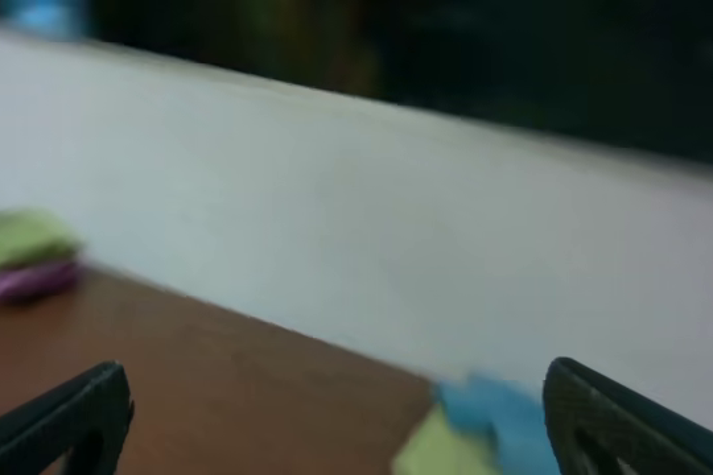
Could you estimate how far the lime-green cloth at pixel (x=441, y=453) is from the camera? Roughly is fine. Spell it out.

Forty-five centimetres

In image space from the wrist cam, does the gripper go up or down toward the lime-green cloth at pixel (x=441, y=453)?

Down

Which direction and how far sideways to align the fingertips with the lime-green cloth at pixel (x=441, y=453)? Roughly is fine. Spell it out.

Right by twelve centimetres

